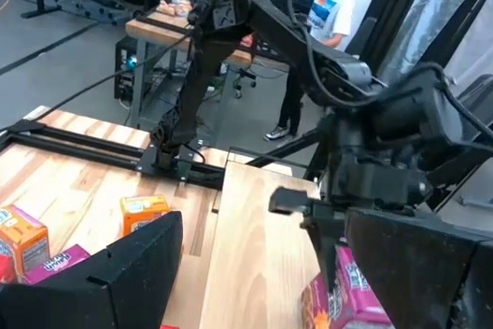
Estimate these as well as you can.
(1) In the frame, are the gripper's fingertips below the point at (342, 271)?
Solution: no
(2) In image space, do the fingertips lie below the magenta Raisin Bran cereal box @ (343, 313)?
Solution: no
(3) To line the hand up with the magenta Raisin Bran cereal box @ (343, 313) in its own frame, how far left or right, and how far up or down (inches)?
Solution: 3.8 inches right and 7.1 inches down
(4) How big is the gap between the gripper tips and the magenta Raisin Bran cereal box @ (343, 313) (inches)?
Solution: around 9.6 inches
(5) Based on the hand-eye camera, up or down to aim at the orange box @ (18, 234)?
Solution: down
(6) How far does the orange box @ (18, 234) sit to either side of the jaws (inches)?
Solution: 11.9 inches left
